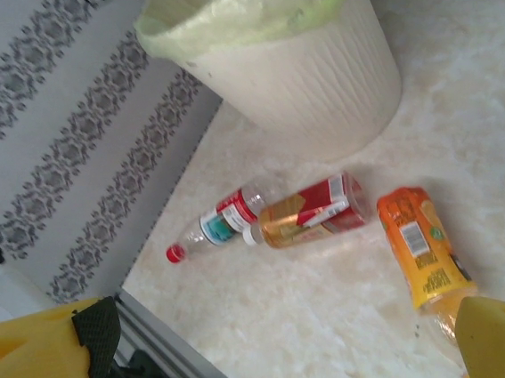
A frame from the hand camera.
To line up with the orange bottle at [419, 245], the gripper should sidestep right.
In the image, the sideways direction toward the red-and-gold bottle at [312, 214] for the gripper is right.
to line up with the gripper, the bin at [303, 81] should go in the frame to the left.
